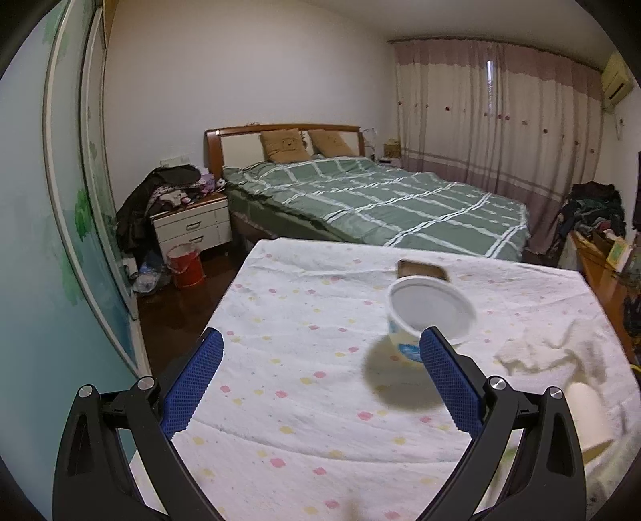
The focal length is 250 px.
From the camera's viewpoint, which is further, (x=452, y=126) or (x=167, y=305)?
(x=452, y=126)

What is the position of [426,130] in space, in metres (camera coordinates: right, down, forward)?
(1.430, -1.770, 2.690)

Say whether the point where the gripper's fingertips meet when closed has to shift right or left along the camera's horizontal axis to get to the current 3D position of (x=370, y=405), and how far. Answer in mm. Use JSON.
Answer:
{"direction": "right", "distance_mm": 43}

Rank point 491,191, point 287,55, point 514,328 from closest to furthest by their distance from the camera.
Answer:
point 514,328, point 287,55, point 491,191

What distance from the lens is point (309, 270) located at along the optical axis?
33.9 cm

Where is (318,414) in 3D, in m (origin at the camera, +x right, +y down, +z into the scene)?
(0.000, 0.118, 0.167)

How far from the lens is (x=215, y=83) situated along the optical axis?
5.194 feet

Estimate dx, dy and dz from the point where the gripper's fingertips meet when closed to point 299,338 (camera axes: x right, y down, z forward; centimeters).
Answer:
(-1.8, 4.0, 11.0)

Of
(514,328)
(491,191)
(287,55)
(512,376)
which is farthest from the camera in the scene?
(491,191)

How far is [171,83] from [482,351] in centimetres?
238.4

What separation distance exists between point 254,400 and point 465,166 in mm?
3246

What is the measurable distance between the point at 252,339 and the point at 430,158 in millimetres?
3324

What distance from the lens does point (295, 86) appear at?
6.746ft

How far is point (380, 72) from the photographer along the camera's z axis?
258.8cm

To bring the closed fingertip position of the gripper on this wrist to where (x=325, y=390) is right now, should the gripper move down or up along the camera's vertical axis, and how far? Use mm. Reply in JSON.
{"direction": "down", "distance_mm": 71}

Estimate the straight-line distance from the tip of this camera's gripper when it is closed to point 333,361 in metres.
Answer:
0.102

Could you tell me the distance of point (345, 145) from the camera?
97.77 inches

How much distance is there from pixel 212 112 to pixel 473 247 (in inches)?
84.42

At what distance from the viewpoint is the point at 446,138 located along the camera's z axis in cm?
252.3

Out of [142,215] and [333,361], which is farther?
[142,215]

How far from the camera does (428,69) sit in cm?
224.8

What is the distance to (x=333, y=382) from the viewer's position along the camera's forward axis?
194 millimetres

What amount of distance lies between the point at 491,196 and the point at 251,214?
192.8 centimetres

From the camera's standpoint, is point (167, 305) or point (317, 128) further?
point (317, 128)

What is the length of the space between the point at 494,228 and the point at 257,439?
125.9 cm

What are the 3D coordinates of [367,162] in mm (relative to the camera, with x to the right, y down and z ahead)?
(522, -1075, 2430)

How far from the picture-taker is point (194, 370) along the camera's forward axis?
0.078m
